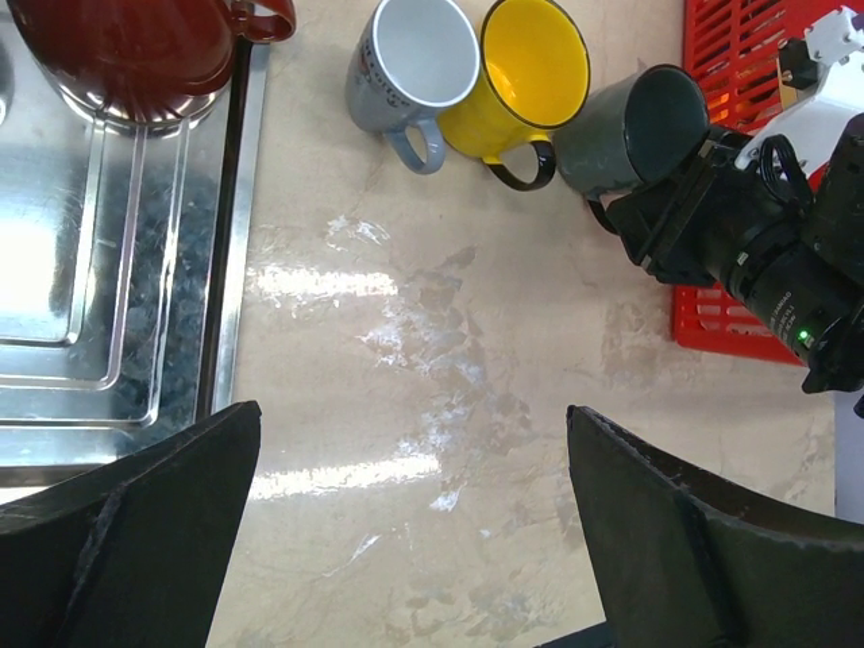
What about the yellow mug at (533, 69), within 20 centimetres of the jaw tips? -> No.
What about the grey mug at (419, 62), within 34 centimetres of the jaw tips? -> Yes.
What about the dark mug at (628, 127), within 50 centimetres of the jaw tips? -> Yes.
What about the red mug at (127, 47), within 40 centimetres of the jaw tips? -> Yes.
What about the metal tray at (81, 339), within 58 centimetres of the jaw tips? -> Yes.
